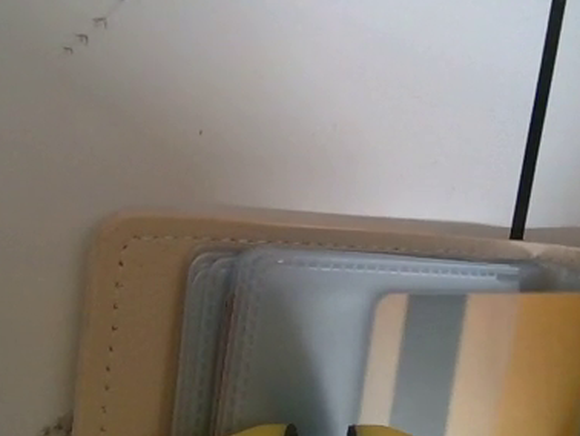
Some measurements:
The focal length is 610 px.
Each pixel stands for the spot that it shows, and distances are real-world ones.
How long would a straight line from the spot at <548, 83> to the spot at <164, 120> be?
0.076 meters

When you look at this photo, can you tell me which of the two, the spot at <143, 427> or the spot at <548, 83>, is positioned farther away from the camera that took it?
The spot at <548, 83>

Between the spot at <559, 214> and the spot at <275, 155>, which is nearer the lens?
The spot at <275, 155>

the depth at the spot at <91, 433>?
0.085 meters

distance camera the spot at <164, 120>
0.084 meters

